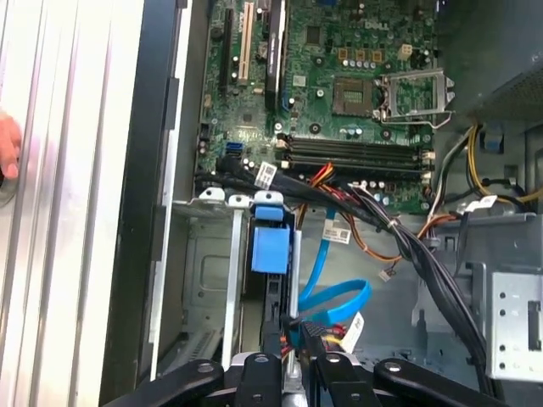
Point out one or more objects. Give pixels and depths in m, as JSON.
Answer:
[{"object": "motherboard", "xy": [340, 51], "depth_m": 0.356}, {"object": "grooved table", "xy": [69, 211], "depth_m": 0.362}]

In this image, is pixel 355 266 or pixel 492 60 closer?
pixel 492 60

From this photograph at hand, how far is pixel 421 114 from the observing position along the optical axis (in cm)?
33.6

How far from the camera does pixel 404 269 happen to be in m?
0.354

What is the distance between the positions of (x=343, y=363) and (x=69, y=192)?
35.7cm

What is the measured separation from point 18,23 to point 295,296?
17.14 inches

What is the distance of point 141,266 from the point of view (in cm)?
18.3

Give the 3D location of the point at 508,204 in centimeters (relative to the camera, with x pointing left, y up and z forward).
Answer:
(-21.1, 0.2, 29.4)

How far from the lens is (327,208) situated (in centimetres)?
28.7

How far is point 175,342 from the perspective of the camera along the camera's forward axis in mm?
304

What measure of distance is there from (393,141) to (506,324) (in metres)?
0.210

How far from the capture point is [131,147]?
188mm

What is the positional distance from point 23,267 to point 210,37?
318 millimetres

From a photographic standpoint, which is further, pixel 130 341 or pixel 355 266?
pixel 355 266

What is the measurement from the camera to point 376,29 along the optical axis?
36.4 centimetres

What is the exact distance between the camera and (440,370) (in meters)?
0.310

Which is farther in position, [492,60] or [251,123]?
[251,123]

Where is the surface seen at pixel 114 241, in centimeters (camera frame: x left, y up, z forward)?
(16.7, -3.7, 36.0)
